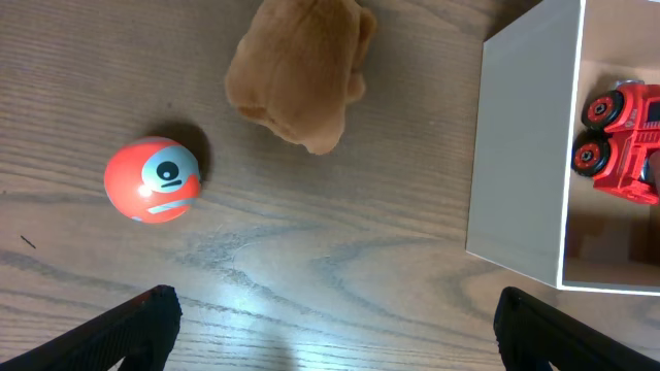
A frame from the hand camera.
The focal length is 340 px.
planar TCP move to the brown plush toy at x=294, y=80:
Left by 0.023 meters; up by 0.040 meters.
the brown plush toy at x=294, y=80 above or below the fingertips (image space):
Above.
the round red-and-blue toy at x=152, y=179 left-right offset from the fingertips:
Left by 0.112 meters.
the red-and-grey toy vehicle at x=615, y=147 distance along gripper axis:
0.184 meters.
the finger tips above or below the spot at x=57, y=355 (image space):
Above.
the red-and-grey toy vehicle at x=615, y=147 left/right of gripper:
Right.
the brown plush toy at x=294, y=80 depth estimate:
0.200 meters.
